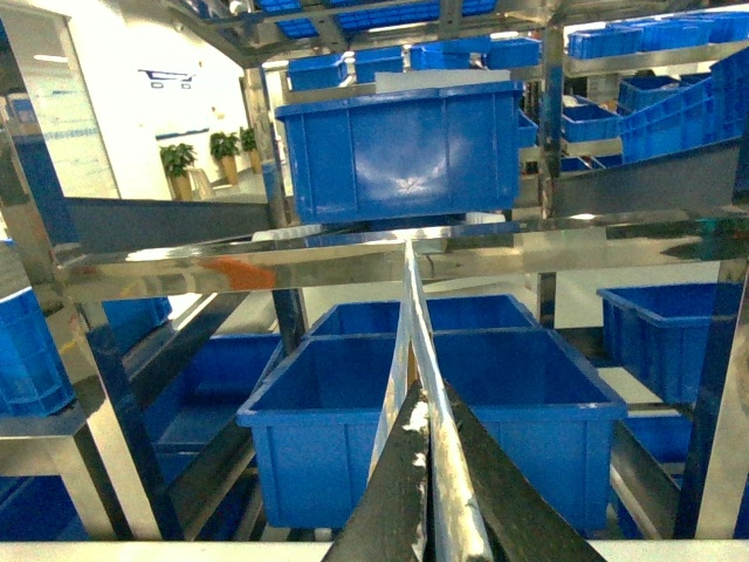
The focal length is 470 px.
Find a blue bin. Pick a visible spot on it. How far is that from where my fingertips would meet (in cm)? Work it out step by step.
Where the fingertips would meet: pixel (430, 396), depth ~ 10.0 cm
Blue bin: pixel (419, 152), depth ~ 66.7 cm
Ahead = object depth - fingertip depth = 66.7 - 10.0 = 56.7 cm
Right of the fingertips ~ 3.3 cm
Down from the fingertips ~ -21.7 cm
Distance = sqrt(ahead**2 + right**2 + down**2) = sqrt(56.7**2 + 3.3**2 + (-21.7)**2) = 60.8 cm
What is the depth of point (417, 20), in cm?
89.1
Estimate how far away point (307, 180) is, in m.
0.69
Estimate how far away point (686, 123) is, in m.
0.74
